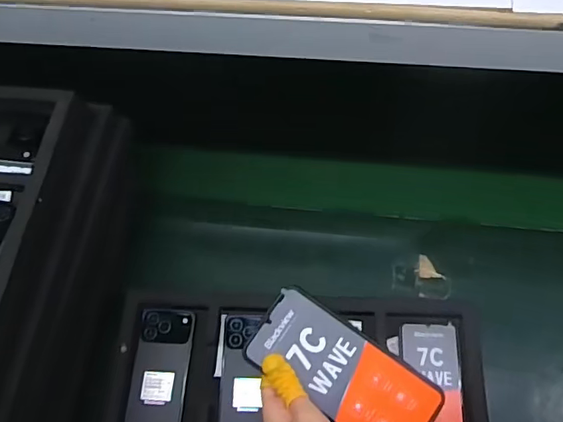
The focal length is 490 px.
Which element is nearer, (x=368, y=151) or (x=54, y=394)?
(x=54, y=394)

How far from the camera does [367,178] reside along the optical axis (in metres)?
0.901

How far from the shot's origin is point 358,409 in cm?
41.1

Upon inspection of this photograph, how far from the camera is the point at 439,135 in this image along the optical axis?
86.1 cm

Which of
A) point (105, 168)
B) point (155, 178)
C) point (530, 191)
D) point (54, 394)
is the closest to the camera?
point (54, 394)

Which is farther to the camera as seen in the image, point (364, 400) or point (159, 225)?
point (159, 225)

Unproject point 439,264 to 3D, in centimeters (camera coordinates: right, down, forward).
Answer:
(24.6, 8.3, 75.4)

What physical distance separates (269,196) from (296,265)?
137mm

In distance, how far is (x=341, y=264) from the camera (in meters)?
0.793

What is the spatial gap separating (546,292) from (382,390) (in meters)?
0.433

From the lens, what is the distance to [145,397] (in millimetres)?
653

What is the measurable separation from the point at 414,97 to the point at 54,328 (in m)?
0.657

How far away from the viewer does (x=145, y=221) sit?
2.499 feet

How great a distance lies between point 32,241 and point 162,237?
0.233 m

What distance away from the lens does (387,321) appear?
66.7 cm

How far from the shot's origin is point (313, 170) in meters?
0.879

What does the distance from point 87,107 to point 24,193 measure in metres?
0.146

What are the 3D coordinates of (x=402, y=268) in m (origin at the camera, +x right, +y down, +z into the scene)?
(0.188, 0.089, 0.755)

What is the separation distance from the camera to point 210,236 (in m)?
0.805

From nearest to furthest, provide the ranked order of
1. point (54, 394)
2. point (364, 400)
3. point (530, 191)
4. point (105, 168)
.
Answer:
point (364, 400) → point (54, 394) → point (105, 168) → point (530, 191)

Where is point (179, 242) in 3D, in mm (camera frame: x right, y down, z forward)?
(-160, 50, 780)

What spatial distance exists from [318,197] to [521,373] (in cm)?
42.5
